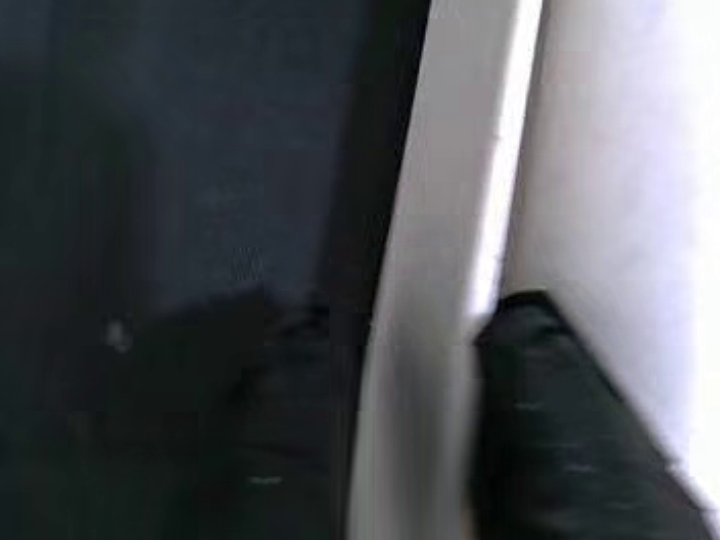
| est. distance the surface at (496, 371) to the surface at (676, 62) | 0.045 m |
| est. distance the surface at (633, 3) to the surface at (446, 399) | 0.053 m |
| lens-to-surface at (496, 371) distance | 0.081 m |
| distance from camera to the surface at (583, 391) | 0.075 m |
